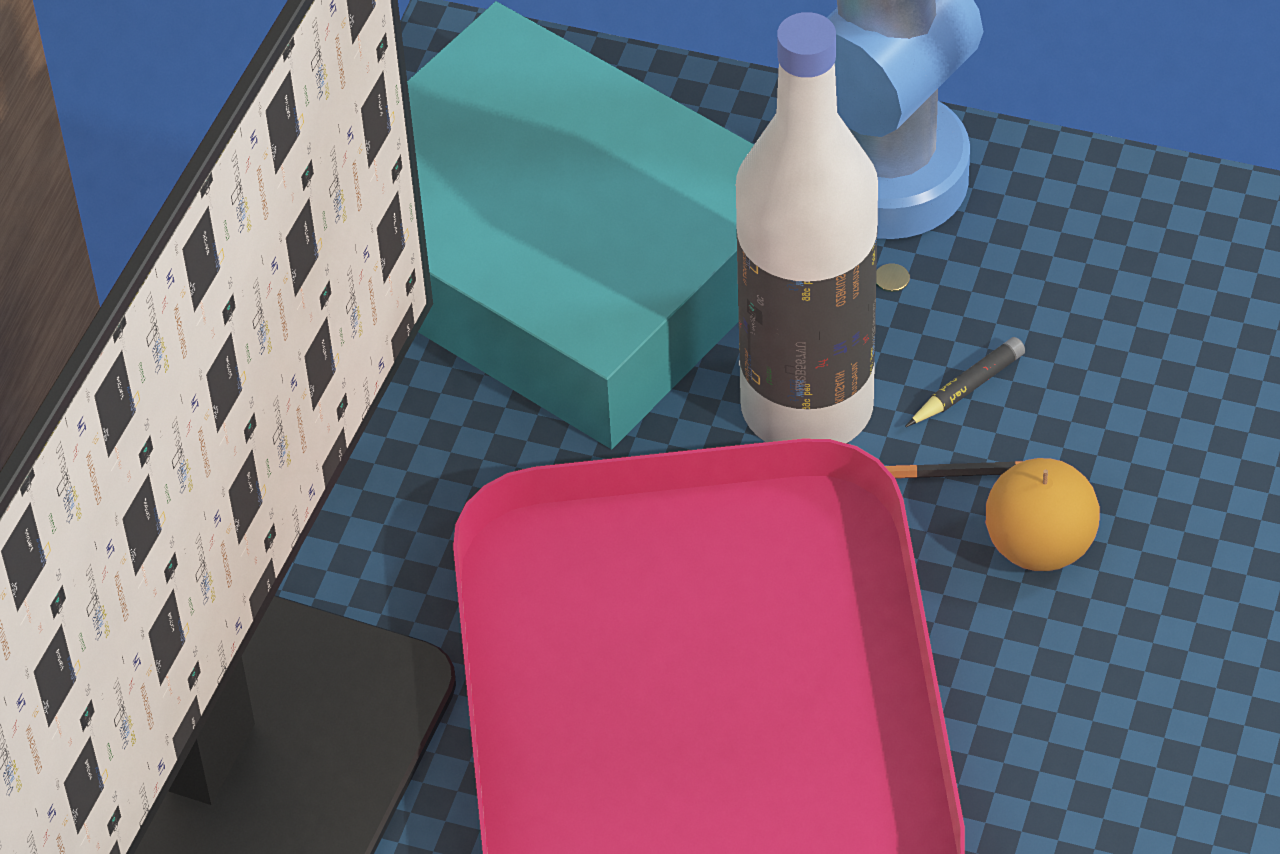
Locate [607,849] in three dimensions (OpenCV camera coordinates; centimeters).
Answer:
(-1.7, 22.1, 206.9)

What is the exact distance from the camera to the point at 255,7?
3.695 meters

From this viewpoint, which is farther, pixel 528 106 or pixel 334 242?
pixel 528 106

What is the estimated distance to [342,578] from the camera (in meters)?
2.188

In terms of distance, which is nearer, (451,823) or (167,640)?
(167,640)

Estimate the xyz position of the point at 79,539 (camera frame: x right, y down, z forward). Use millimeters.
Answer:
(-254, 51, 1786)

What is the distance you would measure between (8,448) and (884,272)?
73.0cm

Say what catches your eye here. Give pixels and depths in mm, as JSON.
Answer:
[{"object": "bottle", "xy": [806, 255], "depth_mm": 2097}, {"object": "box", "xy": [571, 223], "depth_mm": 2258}]

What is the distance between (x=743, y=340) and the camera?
7.188 ft

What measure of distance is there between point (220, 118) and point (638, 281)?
45.2cm

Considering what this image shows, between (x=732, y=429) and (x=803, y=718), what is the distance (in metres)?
0.204

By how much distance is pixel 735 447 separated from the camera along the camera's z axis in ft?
7.192

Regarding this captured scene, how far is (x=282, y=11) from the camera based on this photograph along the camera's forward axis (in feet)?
6.126

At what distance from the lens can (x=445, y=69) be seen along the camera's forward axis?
2.337 m

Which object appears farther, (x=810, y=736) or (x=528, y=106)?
(x=528, y=106)

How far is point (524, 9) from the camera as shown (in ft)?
12.077

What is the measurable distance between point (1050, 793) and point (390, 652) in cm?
36.4

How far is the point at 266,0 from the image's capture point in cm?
370.0
